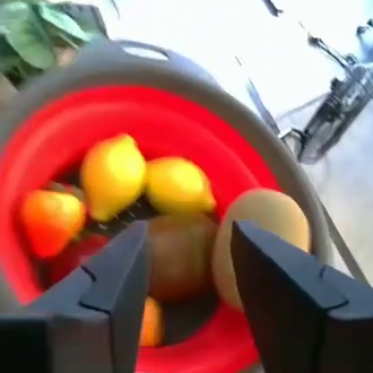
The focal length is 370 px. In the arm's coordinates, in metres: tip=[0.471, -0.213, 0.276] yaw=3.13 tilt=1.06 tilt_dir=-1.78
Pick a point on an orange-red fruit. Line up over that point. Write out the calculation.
Orange-red fruit: at (50, 217)
Going straight down, the gripper lands at: (101, 340)
Gap right in the image ~ -0.043 m
Gap up in the image ~ 0.048 m
Image right, in the arm's axes = (cos(yaw), sin(yaw)) = (cos(3.13), sin(3.13)) = (-1.000, 0.012)
Image up, in the arm's axes = (-sin(yaw), cos(yaw)) = (-0.012, -1.000)
Move = gap right * image right + gap up * image up = -0.043 * (-1.000, 0.012) + 0.048 * (-0.012, -1.000) = (0.042, -0.049) m
Target = tip + move = (0.471, -0.213) + (0.042, -0.049) = (0.513, -0.262) m
Length of the move = sqrt(0.042**2 + (-0.049)**2) = 0.065 m
Lined up already (within 0.02 m)? 0.065 >= 0.02, so no
